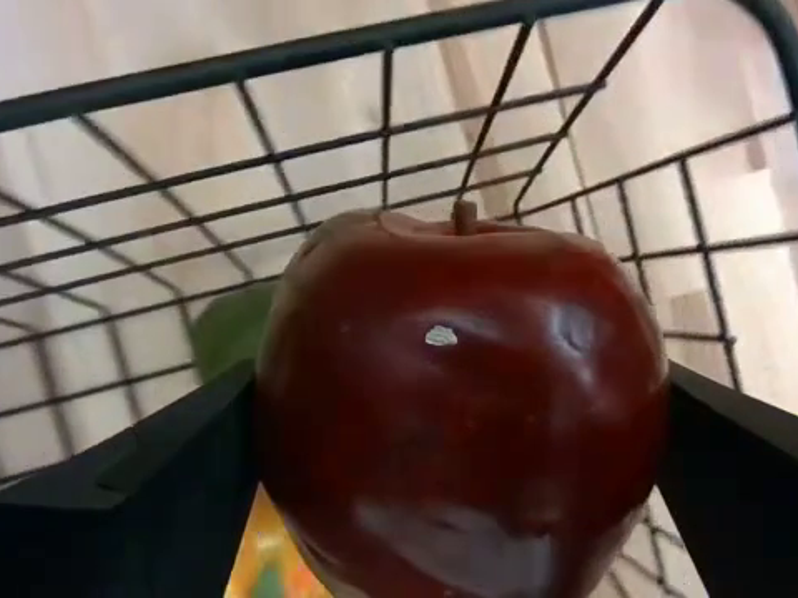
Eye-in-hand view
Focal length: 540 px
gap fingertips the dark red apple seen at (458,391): 3.3 cm
